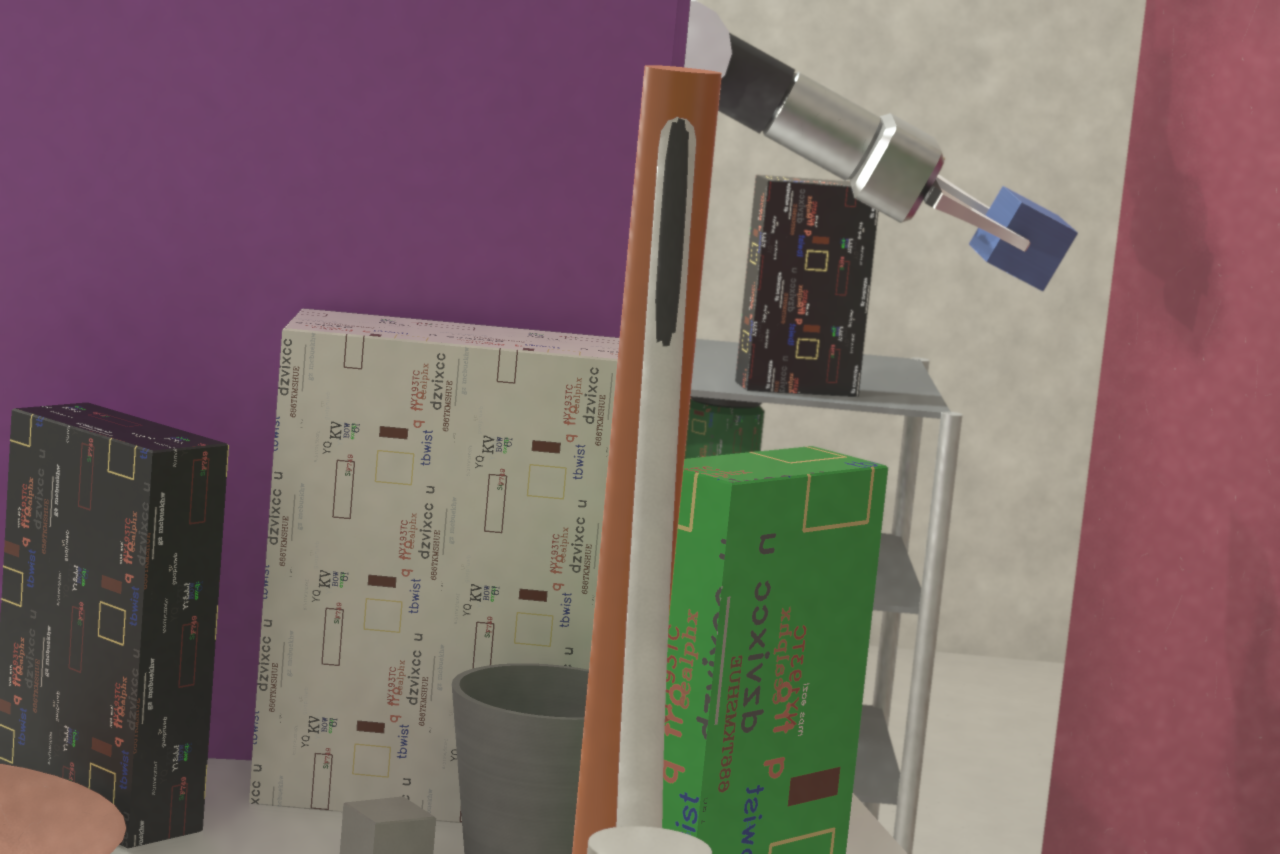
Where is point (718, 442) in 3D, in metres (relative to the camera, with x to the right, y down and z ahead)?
(0.066, 0.013, 2.397)

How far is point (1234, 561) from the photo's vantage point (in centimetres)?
173.0

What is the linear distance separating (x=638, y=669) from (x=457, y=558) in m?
0.494

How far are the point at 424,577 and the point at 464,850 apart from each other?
116mm

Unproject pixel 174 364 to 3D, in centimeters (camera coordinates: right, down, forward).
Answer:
(-19.8, -2.7, 121.0)

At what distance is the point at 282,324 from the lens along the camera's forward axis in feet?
3.978

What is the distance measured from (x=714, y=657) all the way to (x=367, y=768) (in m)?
0.216

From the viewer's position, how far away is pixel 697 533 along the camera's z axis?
1.033 meters

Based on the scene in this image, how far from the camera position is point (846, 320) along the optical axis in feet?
7.443

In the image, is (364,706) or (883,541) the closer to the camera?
(364,706)

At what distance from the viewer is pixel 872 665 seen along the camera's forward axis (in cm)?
462.9

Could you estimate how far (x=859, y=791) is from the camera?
2.316 metres

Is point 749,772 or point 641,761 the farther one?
point 749,772

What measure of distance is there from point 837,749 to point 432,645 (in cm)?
18.5

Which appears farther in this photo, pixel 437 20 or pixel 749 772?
pixel 437 20

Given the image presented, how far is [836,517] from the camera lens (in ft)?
3.496

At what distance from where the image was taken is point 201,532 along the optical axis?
111.8 cm

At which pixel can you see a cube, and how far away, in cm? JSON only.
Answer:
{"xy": [1031, 227], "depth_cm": 175.0}
